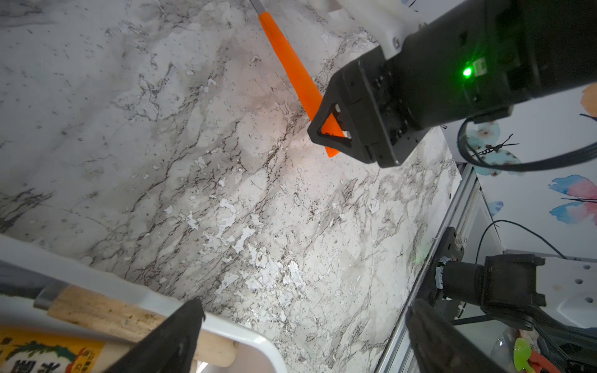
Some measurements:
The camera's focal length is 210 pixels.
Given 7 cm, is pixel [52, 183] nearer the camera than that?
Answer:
no
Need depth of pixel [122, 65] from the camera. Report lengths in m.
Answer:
approx. 0.176 m
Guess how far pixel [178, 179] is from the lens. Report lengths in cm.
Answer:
approx. 19.0 cm
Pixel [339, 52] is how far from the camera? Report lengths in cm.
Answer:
approx. 32.4 cm
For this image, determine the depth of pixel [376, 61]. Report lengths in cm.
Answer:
approx. 11.6 cm
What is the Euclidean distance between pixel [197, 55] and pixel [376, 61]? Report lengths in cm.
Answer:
approx. 18.3 cm
